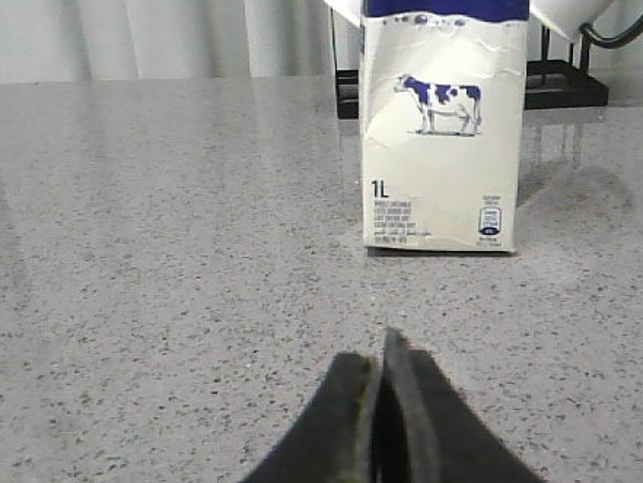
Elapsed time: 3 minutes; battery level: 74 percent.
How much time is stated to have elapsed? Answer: 3 minutes
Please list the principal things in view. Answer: Carton, speckled countertop, black rack, dark gripper tips
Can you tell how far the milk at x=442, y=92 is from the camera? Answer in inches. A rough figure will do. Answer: 12
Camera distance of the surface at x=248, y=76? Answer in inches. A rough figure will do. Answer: 30
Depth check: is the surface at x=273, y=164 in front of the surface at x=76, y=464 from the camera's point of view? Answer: No.
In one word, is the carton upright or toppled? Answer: Upright
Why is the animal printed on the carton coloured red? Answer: The printed animal is not red; it is a blue and white cow.
